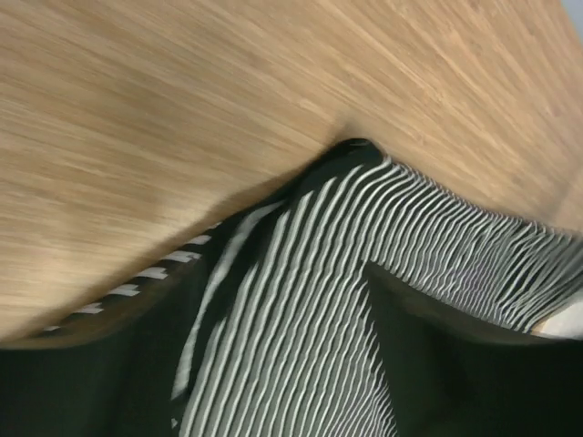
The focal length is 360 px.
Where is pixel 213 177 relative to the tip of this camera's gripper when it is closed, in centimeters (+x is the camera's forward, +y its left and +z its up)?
(2.3, 3.5, 3.9)

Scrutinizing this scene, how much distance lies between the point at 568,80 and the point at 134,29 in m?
0.352

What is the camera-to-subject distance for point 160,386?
0.097 m

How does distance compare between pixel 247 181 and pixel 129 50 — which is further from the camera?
pixel 247 181

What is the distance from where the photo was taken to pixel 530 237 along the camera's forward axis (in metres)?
0.387

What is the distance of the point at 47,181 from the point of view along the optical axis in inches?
5.40

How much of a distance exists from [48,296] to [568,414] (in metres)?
0.177

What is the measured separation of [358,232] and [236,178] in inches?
3.90

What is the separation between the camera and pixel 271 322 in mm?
228

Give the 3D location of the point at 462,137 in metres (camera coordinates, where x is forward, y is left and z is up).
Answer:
(0.261, -0.125, 0.061)

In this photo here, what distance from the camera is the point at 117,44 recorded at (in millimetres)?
132

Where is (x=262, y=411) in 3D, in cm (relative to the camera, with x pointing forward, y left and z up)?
(25.6, 2.1, -13.8)

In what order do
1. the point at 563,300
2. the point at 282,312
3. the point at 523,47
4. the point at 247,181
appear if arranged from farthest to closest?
the point at 563,300
the point at 523,47
the point at 282,312
the point at 247,181

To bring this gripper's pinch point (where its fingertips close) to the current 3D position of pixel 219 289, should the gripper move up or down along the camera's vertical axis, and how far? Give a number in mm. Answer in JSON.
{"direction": "down", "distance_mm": 20}

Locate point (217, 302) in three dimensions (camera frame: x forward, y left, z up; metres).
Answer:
(0.201, 0.042, -0.046)

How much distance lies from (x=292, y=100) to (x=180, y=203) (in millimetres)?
75

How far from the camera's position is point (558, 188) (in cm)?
38.0

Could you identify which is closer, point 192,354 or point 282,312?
point 192,354

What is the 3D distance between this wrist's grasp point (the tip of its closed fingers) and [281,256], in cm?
6.4

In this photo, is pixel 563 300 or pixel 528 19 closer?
pixel 528 19

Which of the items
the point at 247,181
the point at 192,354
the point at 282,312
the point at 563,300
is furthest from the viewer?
the point at 563,300

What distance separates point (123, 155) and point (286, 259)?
108 mm

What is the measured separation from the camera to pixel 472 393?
0.208 feet

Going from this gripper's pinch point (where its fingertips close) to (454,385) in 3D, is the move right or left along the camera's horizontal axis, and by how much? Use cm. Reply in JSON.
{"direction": "right", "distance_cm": 3.5}

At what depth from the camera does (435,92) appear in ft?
0.751

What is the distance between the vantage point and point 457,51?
0.740 ft

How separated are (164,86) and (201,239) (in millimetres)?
74
